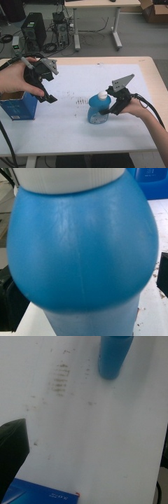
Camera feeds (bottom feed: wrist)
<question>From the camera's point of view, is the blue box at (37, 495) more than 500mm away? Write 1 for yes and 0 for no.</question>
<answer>0</answer>
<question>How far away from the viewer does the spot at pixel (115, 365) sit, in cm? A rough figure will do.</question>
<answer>26cm</answer>
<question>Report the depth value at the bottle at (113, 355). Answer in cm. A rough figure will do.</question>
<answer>22cm</answer>
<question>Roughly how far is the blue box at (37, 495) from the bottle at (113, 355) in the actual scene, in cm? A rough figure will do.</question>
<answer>26cm</answer>
